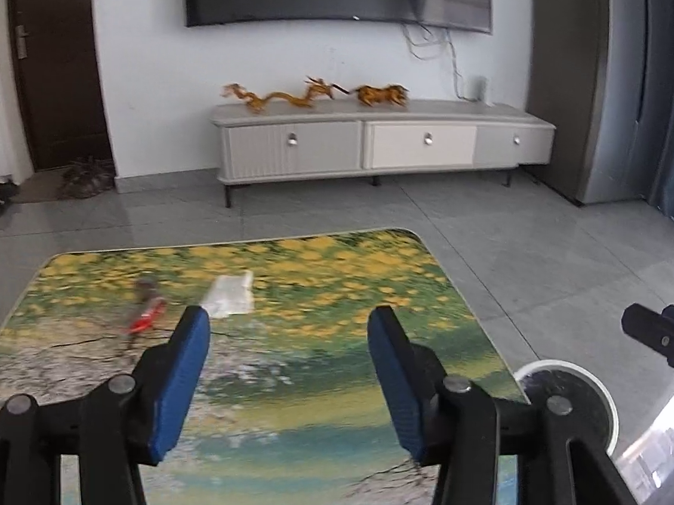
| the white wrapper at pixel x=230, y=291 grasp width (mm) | 61 |
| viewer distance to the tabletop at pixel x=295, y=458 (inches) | 10 |
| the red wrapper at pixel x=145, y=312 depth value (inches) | 15 |
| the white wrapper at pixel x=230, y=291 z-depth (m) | 0.42 |
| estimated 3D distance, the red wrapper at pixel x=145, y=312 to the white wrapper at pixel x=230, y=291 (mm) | 103 |
